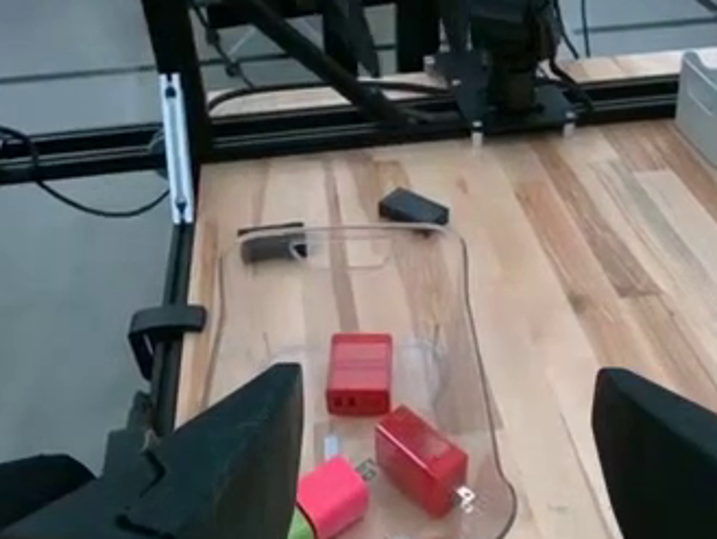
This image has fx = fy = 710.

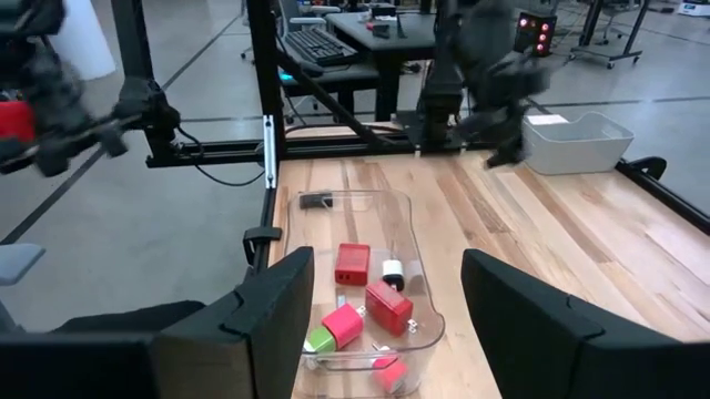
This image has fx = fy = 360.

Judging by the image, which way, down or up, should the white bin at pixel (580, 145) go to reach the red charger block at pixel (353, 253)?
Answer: Down
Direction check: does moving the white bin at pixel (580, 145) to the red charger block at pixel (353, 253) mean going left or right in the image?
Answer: Left
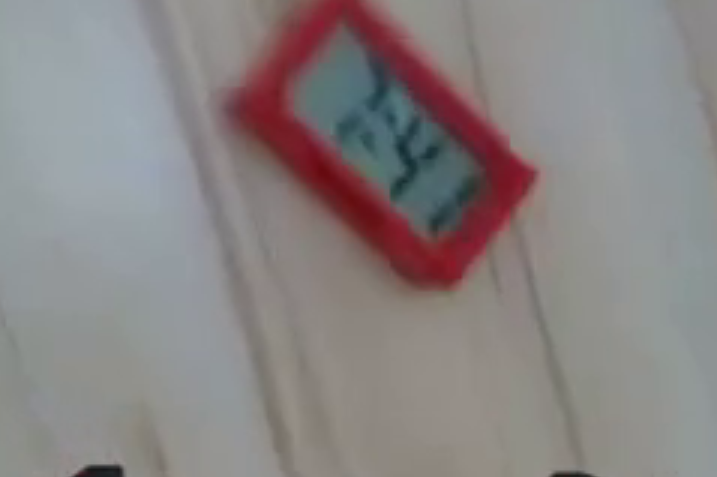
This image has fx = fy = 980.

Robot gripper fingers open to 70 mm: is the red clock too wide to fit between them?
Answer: No
